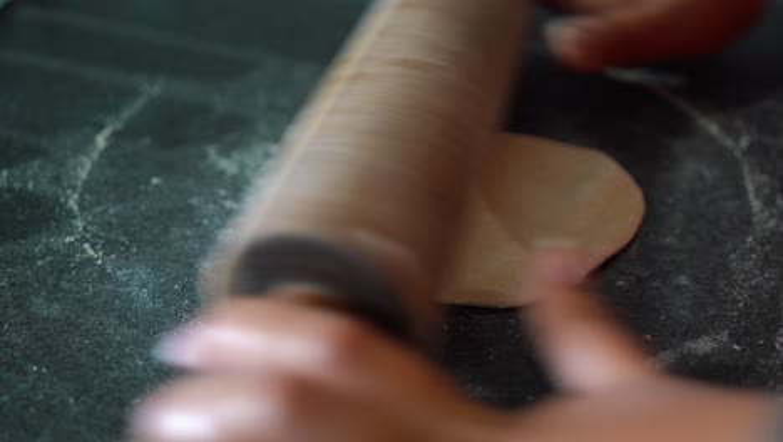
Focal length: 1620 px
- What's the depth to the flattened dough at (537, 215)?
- 60.4 cm
